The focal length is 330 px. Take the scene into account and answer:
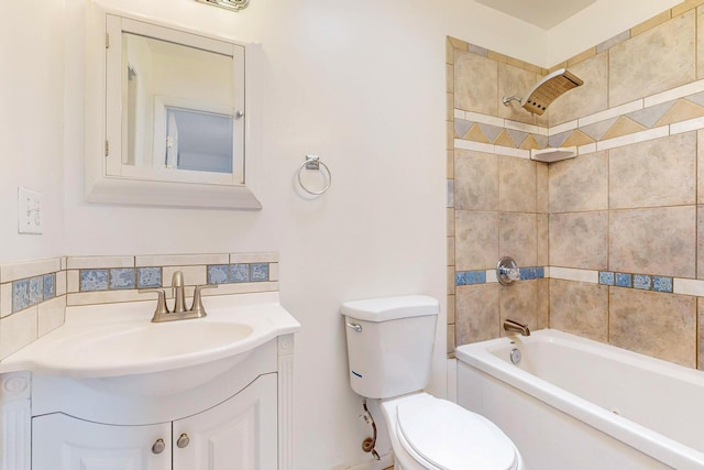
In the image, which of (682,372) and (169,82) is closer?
(169,82)

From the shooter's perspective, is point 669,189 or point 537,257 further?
point 537,257

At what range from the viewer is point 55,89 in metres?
1.02

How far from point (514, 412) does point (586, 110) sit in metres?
1.68

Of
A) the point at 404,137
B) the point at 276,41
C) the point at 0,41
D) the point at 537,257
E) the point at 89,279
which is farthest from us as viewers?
the point at 537,257

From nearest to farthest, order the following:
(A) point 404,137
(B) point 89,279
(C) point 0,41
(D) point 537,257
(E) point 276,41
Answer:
(C) point 0,41
(B) point 89,279
(E) point 276,41
(A) point 404,137
(D) point 537,257

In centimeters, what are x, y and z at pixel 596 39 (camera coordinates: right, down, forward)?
(137, -110, 183)

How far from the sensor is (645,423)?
1476mm

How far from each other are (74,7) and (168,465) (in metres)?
1.44

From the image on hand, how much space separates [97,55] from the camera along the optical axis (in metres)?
1.08

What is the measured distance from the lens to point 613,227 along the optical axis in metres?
1.73

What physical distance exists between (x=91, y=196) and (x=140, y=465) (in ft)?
2.70

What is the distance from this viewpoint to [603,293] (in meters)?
1.78

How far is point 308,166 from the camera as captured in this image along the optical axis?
1.41 m

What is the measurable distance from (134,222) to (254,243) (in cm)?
42

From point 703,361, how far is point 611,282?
47 cm

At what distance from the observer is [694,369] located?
1.44 metres

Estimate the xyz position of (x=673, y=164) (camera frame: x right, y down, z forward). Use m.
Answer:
(1.49, -0.33, 1.51)

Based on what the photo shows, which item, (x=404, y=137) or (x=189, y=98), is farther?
(x=404, y=137)

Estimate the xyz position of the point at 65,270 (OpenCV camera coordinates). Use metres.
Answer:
(-0.94, 0.12, 1.07)

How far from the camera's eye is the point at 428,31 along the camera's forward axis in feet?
5.59

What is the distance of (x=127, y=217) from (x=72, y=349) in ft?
1.52

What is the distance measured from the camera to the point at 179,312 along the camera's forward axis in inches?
44.0
